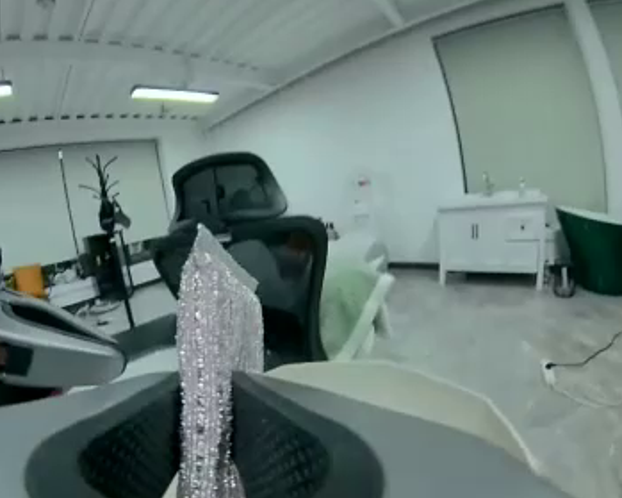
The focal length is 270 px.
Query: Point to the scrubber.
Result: column 214, row 327
